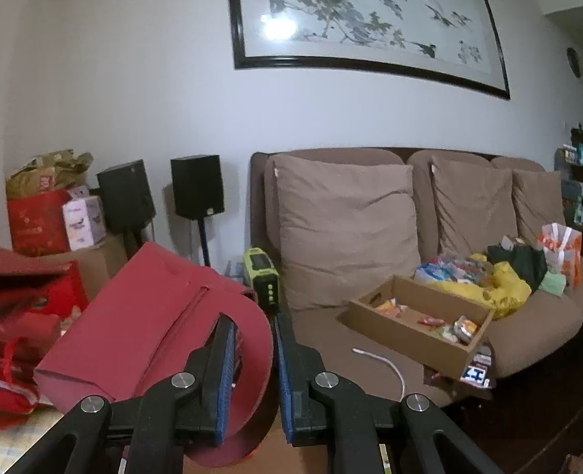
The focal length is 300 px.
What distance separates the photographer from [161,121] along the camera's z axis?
1091mm

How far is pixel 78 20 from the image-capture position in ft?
2.737

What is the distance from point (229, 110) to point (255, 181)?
32.4 centimetres

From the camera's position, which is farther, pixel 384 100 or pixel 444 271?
pixel 384 100

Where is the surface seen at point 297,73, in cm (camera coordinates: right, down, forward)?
(4.3, -70.7, 115.8)

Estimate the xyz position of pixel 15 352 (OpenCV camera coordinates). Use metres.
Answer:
(-0.368, 0.158, 0.251)

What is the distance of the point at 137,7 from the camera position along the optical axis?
910 millimetres

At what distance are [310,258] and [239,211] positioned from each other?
46.0 cm

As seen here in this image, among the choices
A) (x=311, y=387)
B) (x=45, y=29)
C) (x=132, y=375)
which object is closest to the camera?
(x=311, y=387)

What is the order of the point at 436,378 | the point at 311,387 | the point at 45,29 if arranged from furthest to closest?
the point at 45,29 > the point at 436,378 > the point at 311,387

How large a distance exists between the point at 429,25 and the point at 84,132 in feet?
5.953

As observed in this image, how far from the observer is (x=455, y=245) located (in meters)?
1.092

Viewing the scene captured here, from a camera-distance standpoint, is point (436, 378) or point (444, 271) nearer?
point (436, 378)

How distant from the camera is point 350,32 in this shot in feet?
3.770

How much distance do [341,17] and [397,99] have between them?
0.477 metres

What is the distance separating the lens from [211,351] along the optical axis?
8.7 centimetres

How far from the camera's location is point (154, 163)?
3.705 ft

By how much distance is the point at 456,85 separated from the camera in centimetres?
130.6

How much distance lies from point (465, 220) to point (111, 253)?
1.365 meters

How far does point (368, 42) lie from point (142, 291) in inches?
58.63

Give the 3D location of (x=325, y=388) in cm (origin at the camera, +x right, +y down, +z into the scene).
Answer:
(1.0, 4.0, 7.3)

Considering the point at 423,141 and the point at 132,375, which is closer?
the point at 132,375

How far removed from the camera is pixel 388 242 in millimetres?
1001
